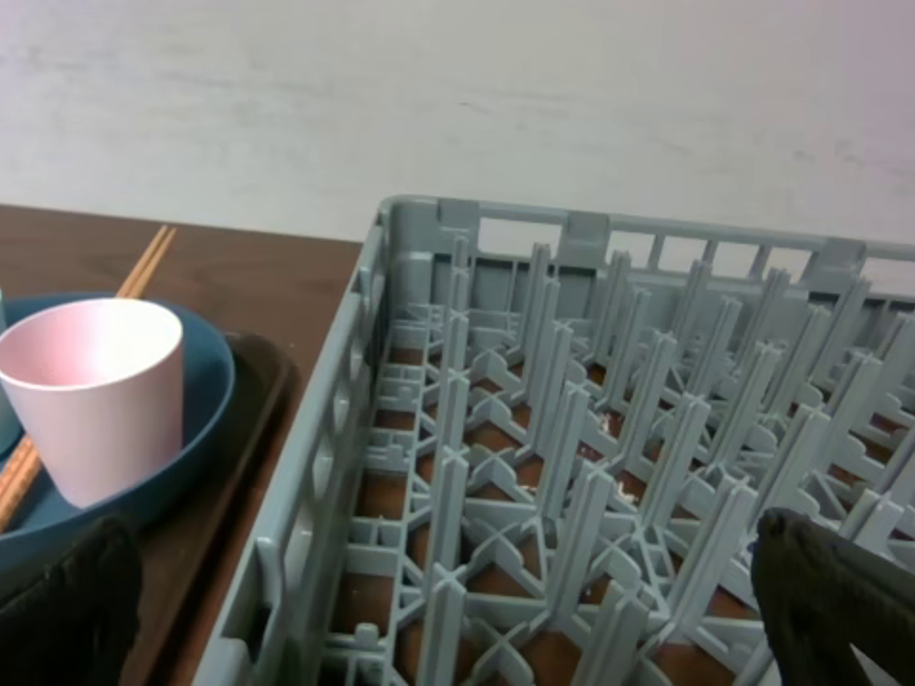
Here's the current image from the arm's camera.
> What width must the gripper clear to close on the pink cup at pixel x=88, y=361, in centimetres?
7.2
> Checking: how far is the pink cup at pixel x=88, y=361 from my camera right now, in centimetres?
30.4
